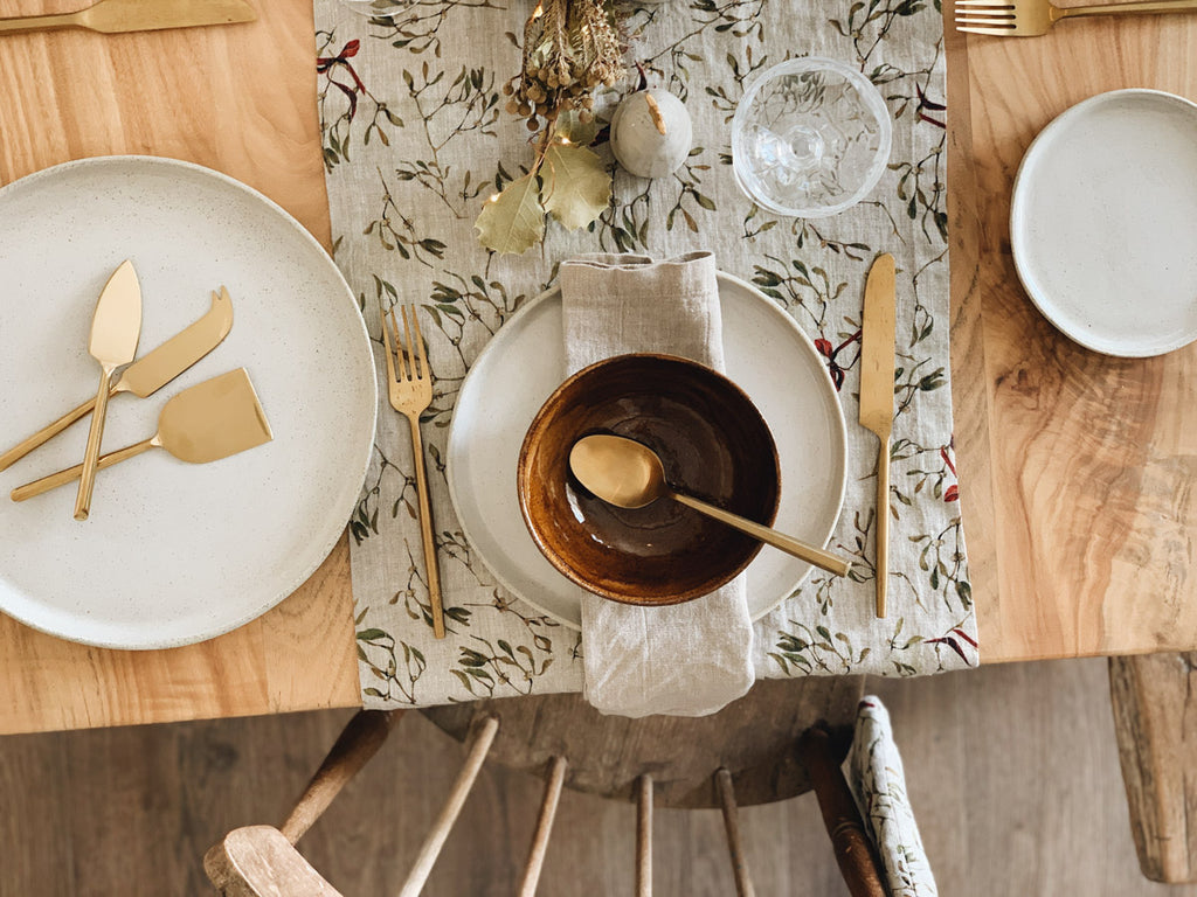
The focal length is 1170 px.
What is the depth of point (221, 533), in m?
0.731
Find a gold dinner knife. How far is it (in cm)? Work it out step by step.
Position in the image: (879, 389)
Opposite edges: (879, 256), (883, 614)
Apparent size = sqrt((883 - 879)^2 + (614 - 256)^2) = 358 px
Actual size: about 22.9 cm
Depth = focal length * actual size / apparent size = 1170 * 22.9 / 358 = 74.8 cm
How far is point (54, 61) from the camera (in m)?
0.738
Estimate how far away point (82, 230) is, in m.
0.725
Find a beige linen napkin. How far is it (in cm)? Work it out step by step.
Position in the image: (719, 618)
Opposite edges: (637, 256), (673, 711)
Apparent size = sqrt((673 - 637)^2 + (711 - 256)^2) = 456 px
Actual size: about 28.2 cm
Depth = focal length * actual size / apparent size = 1170 * 28.2 / 456 = 72.4 cm
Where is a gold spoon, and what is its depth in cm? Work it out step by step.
Position in the image: (649, 485)
Opposite edges: (569, 451), (848, 568)
Apparent size = sqrt((848 - 569)^2 + (568 - 451)^2) = 303 px
Actual size: about 18.4 cm
Depth = focal length * actual size / apparent size = 1170 * 18.4 / 303 = 71.0 cm
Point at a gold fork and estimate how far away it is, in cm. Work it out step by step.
Position in the image: (412, 405)
Opposite edges: (400, 307), (441, 638)
Apparent size = sqrt((441 - 400)^2 + (638 - 307)^2) = 334 px
Actual size: about 21.0 cm
Depth = focal length * actual size / apparent size = 1170 * 21.0 / 334 = 73.6 cm
